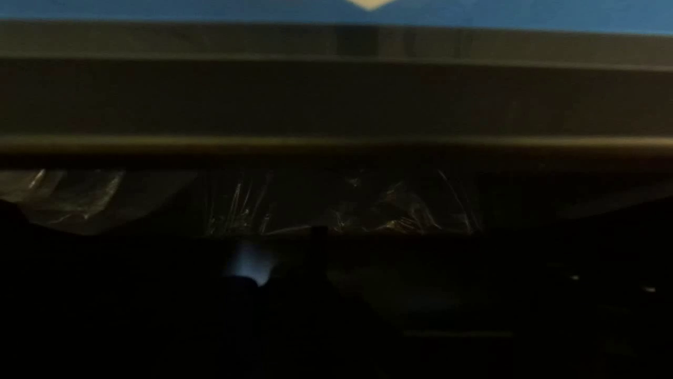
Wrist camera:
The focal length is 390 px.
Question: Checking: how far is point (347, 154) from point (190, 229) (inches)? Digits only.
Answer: 16

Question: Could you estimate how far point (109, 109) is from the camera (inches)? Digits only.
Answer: 3

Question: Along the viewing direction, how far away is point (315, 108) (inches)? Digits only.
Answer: 3

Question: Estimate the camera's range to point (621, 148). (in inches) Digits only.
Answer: 3

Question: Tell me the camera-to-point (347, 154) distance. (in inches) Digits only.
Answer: 3

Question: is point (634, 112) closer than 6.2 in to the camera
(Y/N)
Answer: Y.

